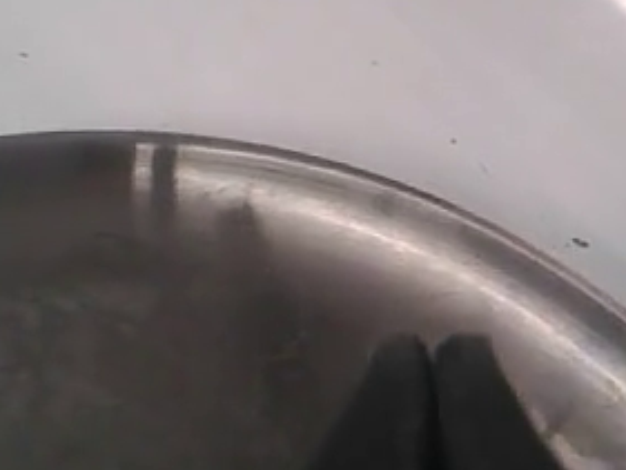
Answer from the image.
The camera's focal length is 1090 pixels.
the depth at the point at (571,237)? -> Roughly 274 millimeters from the viewpoint.
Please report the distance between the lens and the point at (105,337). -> It's 211 millimeters away.
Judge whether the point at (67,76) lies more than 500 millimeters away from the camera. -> No
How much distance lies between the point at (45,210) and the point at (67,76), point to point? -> Estimated: 47 millimeters.
